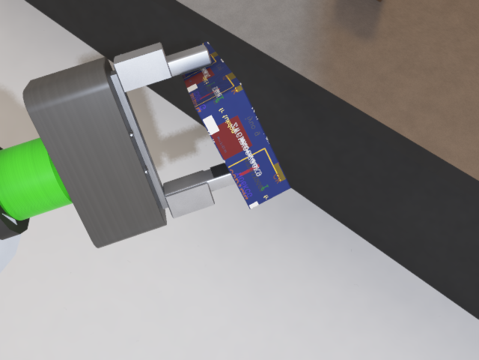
The maximum extent of the box at pixel <236, 130> is roughly 5 inches.
